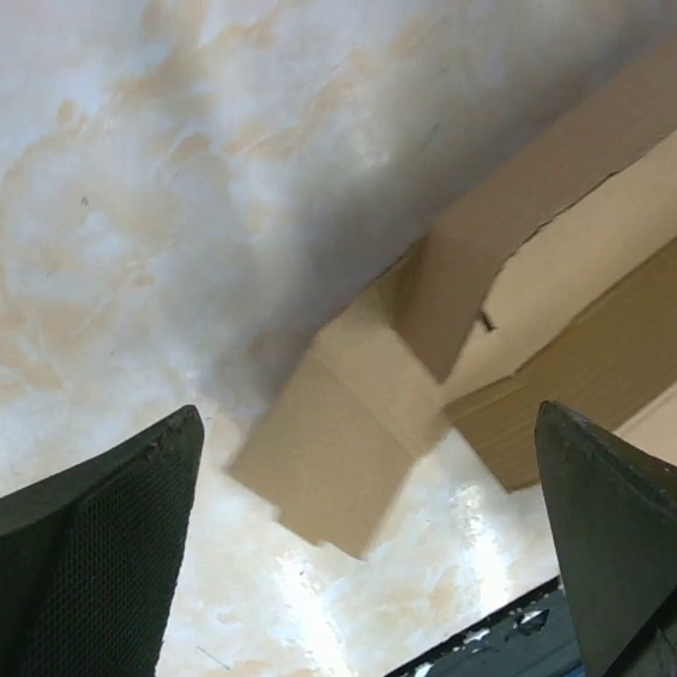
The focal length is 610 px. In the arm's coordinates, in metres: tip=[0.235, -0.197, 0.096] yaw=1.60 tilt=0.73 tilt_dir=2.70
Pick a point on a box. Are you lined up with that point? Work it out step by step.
Box: at (597, 285)
Spot straight below the gripper: (288, 342)
Offset right in the image ≈ 0.132 m
Offset up in the image ≈ 0.016 m
Image right, in the arm's axes = (cos(yaw), sin(yaw)) = (cos(1.60), sin(1.60)) = (-0.029, 1.000)
Image up, in the arm's axes = (-sin(yaw), cos(yaw)) = (-1.000, -0.029)
Move = offset right * image right + offset up * image up = 0.132 * (-0.029, 1.000) + 0.016 * (-1.000, -0.029) = (-0.020, 0.132) m
New position = tip + move = (0.235, -0.197) + (-0.020, 0.132) = (0.215, -0.065) m
Length of the move = sqrt((-0.020)^2 + 0.132^2) = 0.134 m
Lined up (within 0.02 m)? 0.134 >= 0.02, so no
